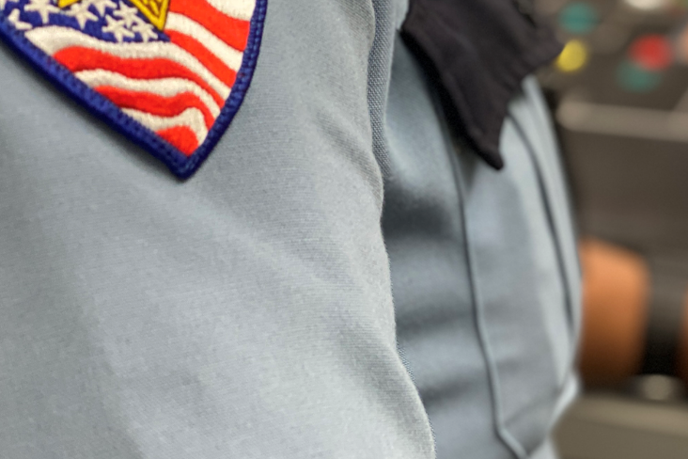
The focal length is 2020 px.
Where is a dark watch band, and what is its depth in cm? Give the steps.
Position in the image: (666, 308)
Opposite edges: (655, 373), (677, 253)
Apparent span = √((677 - 655)² + (373 - 253)²) = 122 px
Actual span ≈ 5.6 cm
Depth = focal length · actual span / apparent span = 2020 · 5.6 / 122 = 92.7 cm
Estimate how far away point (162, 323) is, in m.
0.414
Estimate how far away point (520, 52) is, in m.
0.619
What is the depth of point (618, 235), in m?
0.965
